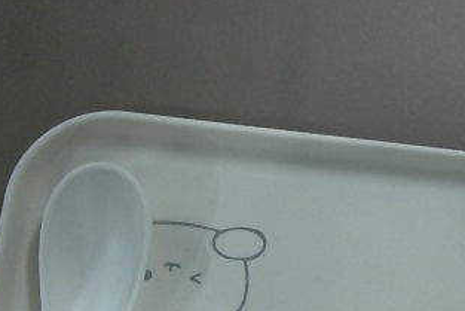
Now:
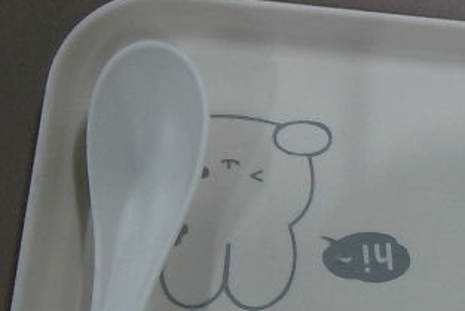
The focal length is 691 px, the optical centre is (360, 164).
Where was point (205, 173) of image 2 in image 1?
[148, 276]
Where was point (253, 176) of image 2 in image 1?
[192, 278]
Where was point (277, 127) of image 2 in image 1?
[216, 233]
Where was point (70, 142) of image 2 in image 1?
[25, 247]
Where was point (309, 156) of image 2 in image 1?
[245, 260]
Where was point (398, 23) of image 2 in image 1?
[329, 140]
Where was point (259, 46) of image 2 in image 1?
[202, 158]
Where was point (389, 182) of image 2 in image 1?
[317, 284]
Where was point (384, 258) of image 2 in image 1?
out of view
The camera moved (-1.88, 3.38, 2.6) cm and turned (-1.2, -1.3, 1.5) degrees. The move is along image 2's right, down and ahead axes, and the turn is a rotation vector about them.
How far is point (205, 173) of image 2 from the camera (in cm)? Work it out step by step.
In image 1: (148, 276)
Lens distortion: small
Without the rotation = (148, 276) rotated by (1.2, 1.3, -1.5) degrees = (168, 266)
Disparity in y = 266 - 173 = 93 px
Pixels from centre = 266 - 164 = 102 px
Depth = (focal length * move down - pixels from centre * move ahead) / disparity = (691 * 3.38 - 102 * 2.6) / 93 = (2335.58 - 265.2) / 93 = 2070.38 / 93 = 22.3 cm
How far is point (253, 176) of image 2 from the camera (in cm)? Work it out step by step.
In image 1: (192, 278)
Lens distortion: small
Without the rotation = (192, 278) rotated by (1.2, 1.3, -1.5) degrees = (212, 267)
Disparity in y = 267 - 176 = 91 px
Pixels from centre = 267 - 164 = 103 px
Depth = (focal length * move down - pixels from centre * move ahead) / disparity = (691 * 3.38 - 103 * 2.6) / 91 = (2335.58 - 267.8) / 91 = 2067.78 / 91 = 22.7 cm
